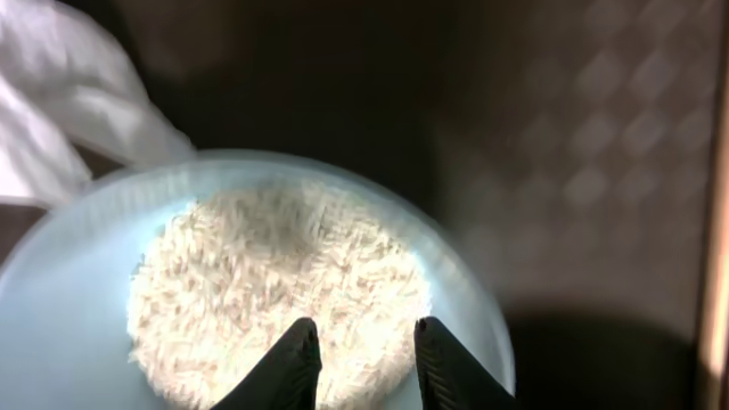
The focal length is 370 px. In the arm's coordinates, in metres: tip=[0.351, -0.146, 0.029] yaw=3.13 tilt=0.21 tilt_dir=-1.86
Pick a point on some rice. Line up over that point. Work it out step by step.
Rice: at (273, 273)
Going straight down, the gripper lands at: (359, 287)
Gap right in the image: about -0.027 m
Gap up in the image: about 0.006 m
Image right, in the arm's axes = (cos(yaw), sin(yaw)) = (cos(3.13), sin(3.13)) = (-1.000, 0.012)
Image up, in the arm's axes = (-sin(yaw), cos(yaw)) = (-0.012, -1.000)
Move = gap right * image right + gap up * image up = -0.027 * (-1.000, 0.012) + 0.006 * (-0.012, -1.000) = (0.027, -0.006) m
New position = tip + move = (0.351, -0.146) + (0.027, -0.006) = (0.378, -0.152) m
Distance to move = sqrt(0.027^2 + (-0.006)^2) = 0.028 m
Already lined up (within 0.02 m)? 0.028 >= 0.02, so no
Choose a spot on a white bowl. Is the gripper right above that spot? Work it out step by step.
White bowl: at (68, 238)
Going straight down, the gripper lands at: (359, 287)
Gap right in the image: about -0.077 m
Gap up in the image: about 0.023 m
Image right, in the arm's axes = (cos(yaw), sin(yaw)) = (cos(3.13), sin(3.13)) = (-1.000, 0.012)
Image up, in the arm's axes = (-sin(yaw), cos(yaw)) = (-0.012, -1.000)
Move = gap right * image right + gap up * image up = -0.077 * (-1.000, 0.012) + 0.023 * (-0.012, -1.000) = (0.077, -0.024) m
New position = tip + move = (0.351, -0.146) + (0.077, -0.024) = (0.428, -0.170) m
Distance to move = sqrt(0.077^2 + (-0.024)^2) = 0.081 m
Lined up (within 0.02 m)? 0.081 >= 0.02, so no
